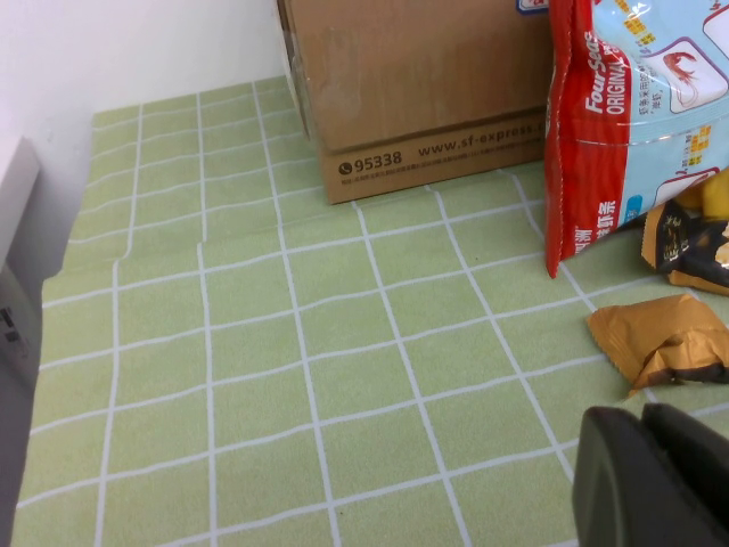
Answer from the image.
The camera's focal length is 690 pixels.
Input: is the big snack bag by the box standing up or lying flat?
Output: The big snack bag is standing upright.
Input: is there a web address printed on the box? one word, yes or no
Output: Yes
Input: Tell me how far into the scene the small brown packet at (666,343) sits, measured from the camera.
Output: 287 millimeters
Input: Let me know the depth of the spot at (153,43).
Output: 556 millimeters
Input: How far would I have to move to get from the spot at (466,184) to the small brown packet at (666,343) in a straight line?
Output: 184 millimeters
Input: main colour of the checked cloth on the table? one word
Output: Green
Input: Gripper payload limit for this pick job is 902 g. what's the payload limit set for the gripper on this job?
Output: The gripper payload limit is 902 g.
